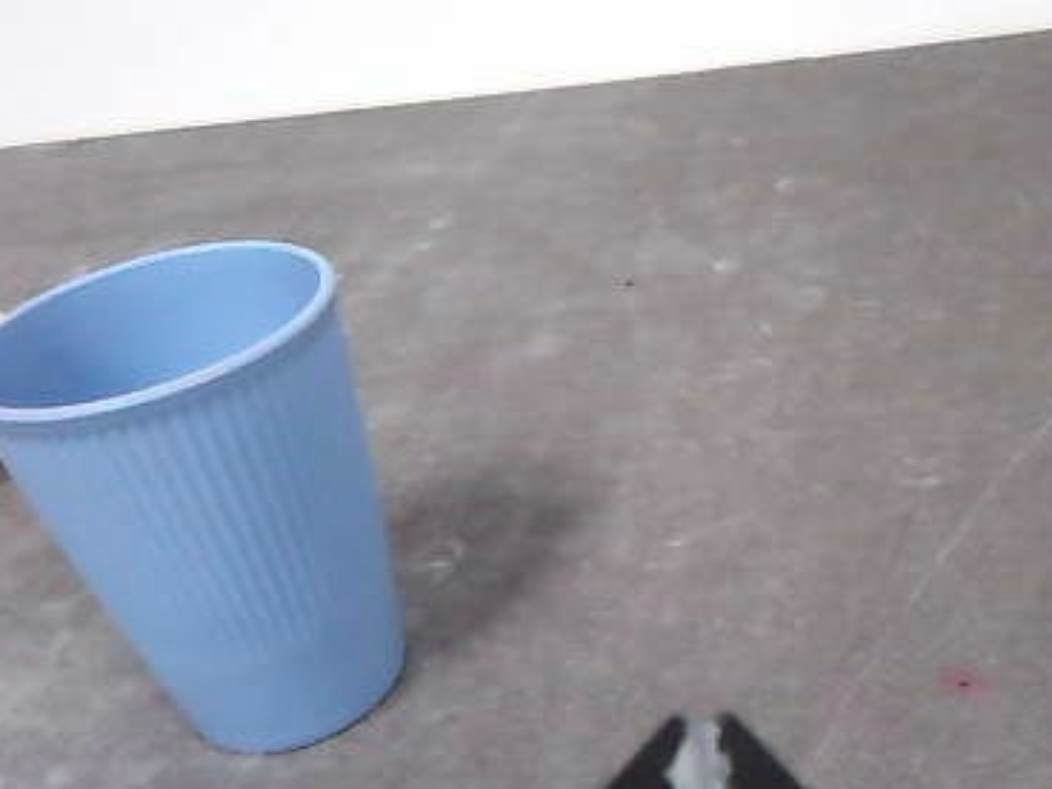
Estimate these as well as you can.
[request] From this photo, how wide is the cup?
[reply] The cup is approximately 7.4 centimetres in width.
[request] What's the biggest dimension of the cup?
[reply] At its longest, the cup measures roughly 12.3 centimetres.
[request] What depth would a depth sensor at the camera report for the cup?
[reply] The depth of the cup is 26.7 centimetres.
